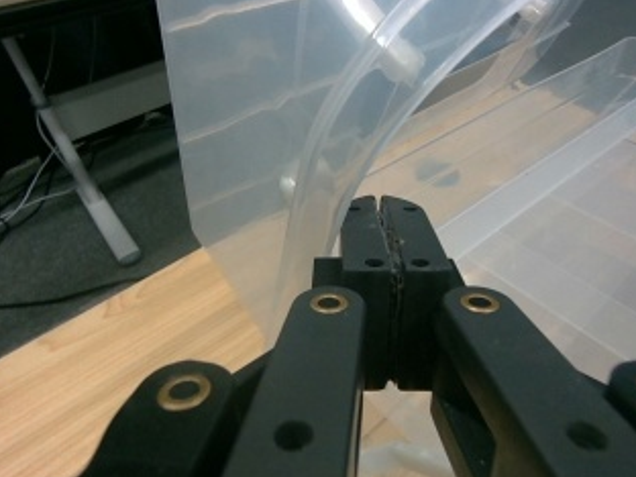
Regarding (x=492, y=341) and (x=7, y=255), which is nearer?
(x=492, y=341)

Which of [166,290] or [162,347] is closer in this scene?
[162,347]

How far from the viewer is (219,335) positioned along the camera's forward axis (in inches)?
14.13

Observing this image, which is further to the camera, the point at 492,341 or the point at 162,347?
the point at 162,347

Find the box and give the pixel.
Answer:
(347,166)

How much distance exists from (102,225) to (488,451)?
159.2 cm

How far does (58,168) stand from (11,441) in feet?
5.521

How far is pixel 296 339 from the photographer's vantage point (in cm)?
6.8

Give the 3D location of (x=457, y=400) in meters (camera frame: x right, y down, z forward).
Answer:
(0.024, 0.028, 0.075)

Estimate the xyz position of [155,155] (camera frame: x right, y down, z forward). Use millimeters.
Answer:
(-648, -332, 1823)

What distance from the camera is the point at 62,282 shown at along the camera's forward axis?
4.437 ft

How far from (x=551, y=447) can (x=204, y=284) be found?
375 millimetres

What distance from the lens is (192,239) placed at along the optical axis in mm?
1446

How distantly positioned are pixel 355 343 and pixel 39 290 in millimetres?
1511

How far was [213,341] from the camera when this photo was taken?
1.166 ft

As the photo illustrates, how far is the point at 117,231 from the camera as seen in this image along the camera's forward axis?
145.4 cm

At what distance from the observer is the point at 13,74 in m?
1.619

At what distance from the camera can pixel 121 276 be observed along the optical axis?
1.351 metres
